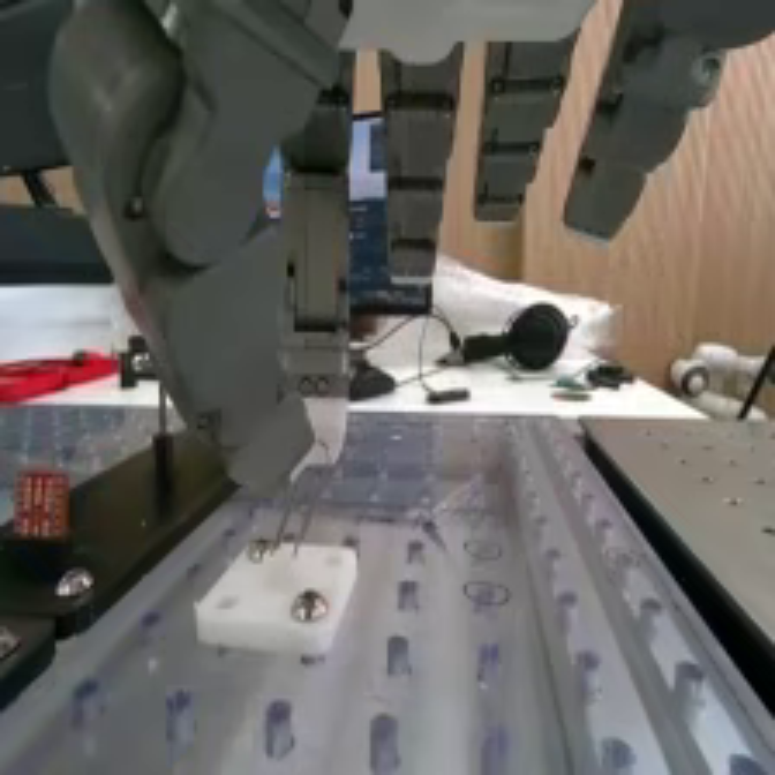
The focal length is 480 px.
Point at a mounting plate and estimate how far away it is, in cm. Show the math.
Position in the image: (278, 600)
Edge pixels: (198, 600), (347, 600)
Apparent span = 347 - 198 = 149 px
True span ≈ 4.3 cm
Distance from the camera = focal length * true span / apparent span = 480 * 4.3 / 149 = 13.9 cm
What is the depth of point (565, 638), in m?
0.13
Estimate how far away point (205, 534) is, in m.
0.19
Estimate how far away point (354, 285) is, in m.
1.00
